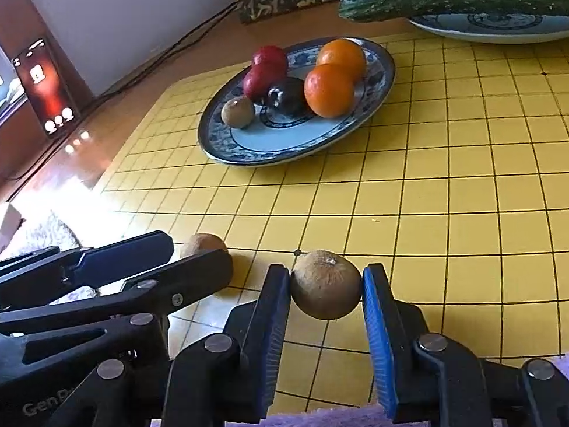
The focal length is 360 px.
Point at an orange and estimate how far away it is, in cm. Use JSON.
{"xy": [328, 84], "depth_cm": 20.9}
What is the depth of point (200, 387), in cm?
6.1
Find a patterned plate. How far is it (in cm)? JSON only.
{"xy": [273, 139], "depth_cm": 23.3}
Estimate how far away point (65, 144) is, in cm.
42.5
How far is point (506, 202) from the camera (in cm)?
15.4
